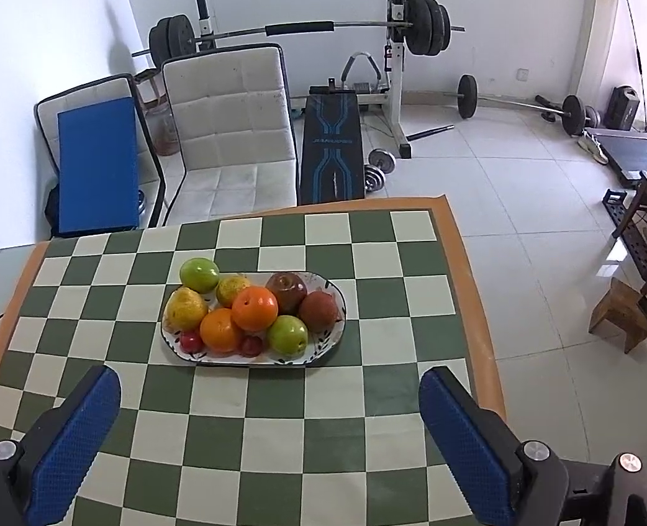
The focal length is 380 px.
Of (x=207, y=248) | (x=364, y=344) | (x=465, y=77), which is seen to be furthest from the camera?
(x=465, y=77)

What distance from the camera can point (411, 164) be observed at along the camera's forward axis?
1950 mm

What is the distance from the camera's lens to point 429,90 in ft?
7.62

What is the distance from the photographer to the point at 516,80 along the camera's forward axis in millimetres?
2238

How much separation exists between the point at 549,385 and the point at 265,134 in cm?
135.5

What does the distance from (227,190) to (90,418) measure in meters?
1.20

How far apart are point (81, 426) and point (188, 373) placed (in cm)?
47.2

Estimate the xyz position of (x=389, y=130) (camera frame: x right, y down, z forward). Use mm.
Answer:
(412, -788, 2182)

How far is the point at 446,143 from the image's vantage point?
6.851ft

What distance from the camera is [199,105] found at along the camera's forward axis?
1.14 meters

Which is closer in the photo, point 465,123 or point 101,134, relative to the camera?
point 101,134

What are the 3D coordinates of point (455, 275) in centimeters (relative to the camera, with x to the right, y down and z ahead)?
(22.2, 2.1, 61.5)

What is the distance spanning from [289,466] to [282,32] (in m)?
1.82

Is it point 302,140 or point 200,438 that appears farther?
point 302,140

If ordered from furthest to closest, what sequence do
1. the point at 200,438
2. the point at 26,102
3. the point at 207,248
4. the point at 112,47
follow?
the point at 112,47, the point at 26,102, the point at 207,248, the point at 200,438

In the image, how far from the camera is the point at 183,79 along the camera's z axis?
1067 mm

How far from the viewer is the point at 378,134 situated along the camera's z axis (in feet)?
7.08

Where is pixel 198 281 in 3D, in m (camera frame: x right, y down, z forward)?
(-0.184, 0.028, 0.546)

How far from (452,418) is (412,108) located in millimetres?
2545

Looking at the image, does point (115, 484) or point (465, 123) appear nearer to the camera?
point (115, 484)

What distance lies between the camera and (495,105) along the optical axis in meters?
2.39

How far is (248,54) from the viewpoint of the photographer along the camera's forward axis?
1037mm

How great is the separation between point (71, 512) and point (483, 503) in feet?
1.85
